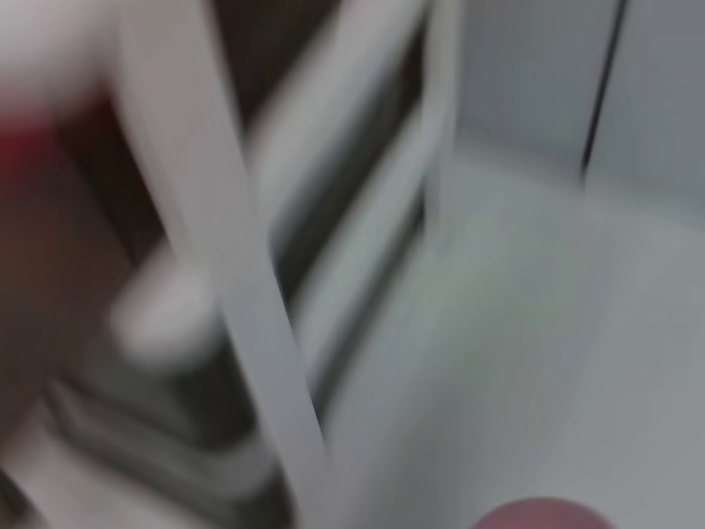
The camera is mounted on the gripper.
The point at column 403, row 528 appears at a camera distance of 15 inches.
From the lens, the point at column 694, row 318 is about 17 inches away.
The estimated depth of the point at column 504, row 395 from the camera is 16 inches.
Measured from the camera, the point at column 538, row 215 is 18 inches away.
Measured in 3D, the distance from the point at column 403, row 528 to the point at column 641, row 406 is 6 inches.
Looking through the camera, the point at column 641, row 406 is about 16 inches away.
